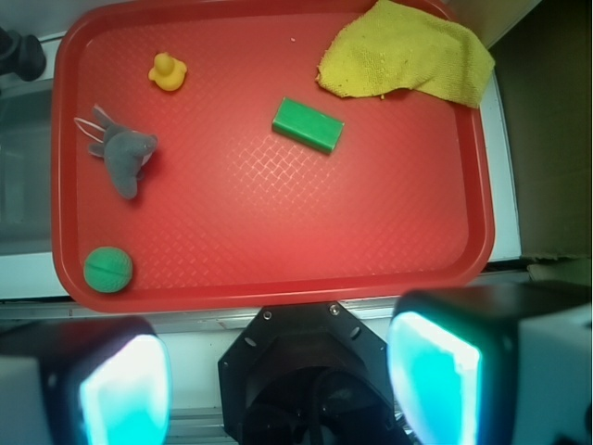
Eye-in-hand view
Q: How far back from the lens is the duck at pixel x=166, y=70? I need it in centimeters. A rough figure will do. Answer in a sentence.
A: From the lens, the duck at pixel x=166, y=70 is about 27 cm away.
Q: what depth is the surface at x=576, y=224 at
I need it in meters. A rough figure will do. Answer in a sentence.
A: From where the picture was taken, the surface at x=576, y=224 is about 0.23 m away.
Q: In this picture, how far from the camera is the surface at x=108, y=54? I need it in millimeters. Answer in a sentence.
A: Along the camera's viewing axis, the surface at x=108, y=54 is 291 mm out.
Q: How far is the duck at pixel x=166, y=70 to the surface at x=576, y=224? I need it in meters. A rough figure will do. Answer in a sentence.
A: The direct distance between the duck at pixel x=166, y=70 and the surface at x=576, y=224 works out to 0.38 m.
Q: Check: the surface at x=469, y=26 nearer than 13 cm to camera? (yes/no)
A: no
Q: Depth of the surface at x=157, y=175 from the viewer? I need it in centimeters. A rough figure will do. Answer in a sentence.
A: The distance between the lens and the surface at x=157, y=175 is 28 cm.
